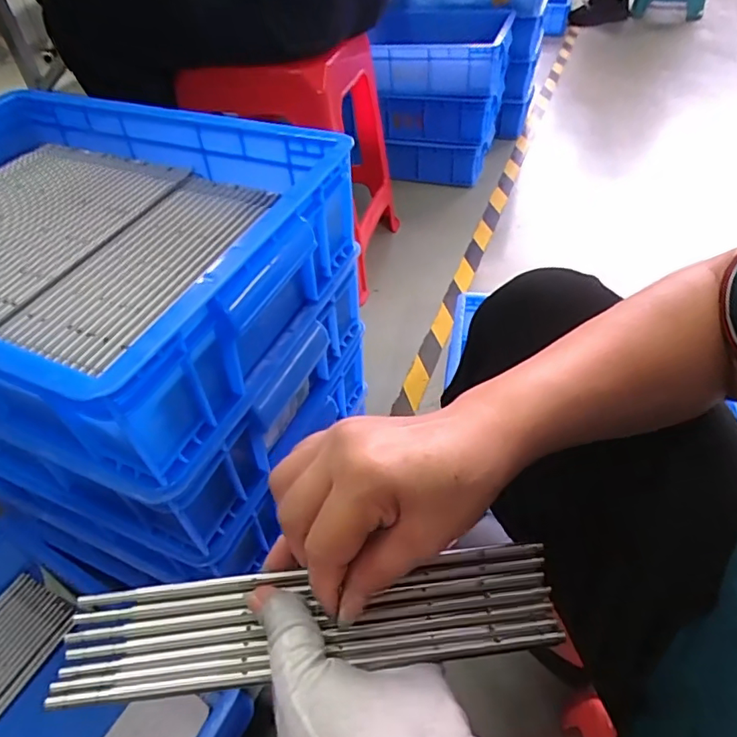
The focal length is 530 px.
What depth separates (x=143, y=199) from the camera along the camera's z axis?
48.0cm

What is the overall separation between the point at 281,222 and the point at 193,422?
0.496 ft

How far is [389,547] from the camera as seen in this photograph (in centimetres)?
25.0

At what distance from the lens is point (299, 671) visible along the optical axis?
232mm

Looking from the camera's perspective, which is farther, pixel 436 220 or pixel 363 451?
pixel 436 220

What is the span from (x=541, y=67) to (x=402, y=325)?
1357mm

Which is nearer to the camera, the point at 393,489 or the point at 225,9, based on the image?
the point at 393,489

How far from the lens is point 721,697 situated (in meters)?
0.21

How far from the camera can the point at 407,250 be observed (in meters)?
1.21

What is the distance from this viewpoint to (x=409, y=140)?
130.1 centimetres

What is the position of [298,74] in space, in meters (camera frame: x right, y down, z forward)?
(-0.106, -0.445, 0.803)

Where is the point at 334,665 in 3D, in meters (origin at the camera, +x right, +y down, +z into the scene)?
(-0.015, 0.134, 0.238)

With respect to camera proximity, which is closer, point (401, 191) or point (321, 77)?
point (321, 77)

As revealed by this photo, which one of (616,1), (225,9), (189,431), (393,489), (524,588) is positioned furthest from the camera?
(616,1)

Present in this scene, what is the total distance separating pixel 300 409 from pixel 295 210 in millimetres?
202

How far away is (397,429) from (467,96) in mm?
1136

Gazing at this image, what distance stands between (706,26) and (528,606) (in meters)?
2.43

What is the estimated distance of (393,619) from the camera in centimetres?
28.1

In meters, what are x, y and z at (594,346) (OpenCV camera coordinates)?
(0.133, -0.013, 0.313)

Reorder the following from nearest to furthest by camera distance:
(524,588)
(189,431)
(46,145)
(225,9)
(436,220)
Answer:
(524,588), (189,431), (46,145), (225,9), (436,220)

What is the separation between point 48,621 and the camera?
67.2cm

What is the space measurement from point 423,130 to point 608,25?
4.482ft

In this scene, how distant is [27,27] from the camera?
187.3cm
